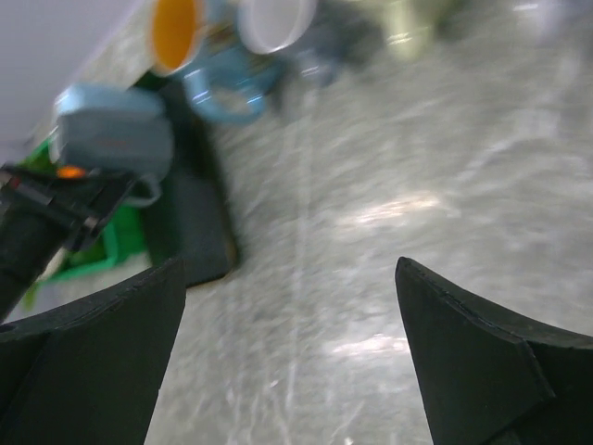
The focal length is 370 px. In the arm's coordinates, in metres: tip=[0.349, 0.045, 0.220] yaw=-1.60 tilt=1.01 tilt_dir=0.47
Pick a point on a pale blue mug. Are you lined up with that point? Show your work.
Pale blue mug: at (198, 50)
Spot straight below the gripper: (446, 235)
Error right in the picture: about -0.173 m
Error up in the picture: about 0.161 m
Picture right, in the arm's axes = (cos(yaw), sin(yaw)) = (cos(-1.60), sin(-1.60)) = (-0.029, -1.000)
Picture up, in the arm's axes = (-sin(yaw), cos(yaw)) = (1.000, -0.029)
Move = error right * picture right + error up * picture up = -0.173 * (-0.029, -1.000) + 0.161 * (1.000, -0.029) = (0.166, 0.168) m
Goal = tip + move = (0.349, 0.045) + (0.166, 0.168) = (0.515, 0.213) m
Distance to move = sqrt(0.166^2 + 0.168^2) = 0.236 m
Lined up (within 0.02 m)? 0.236 >= 0.02, so no
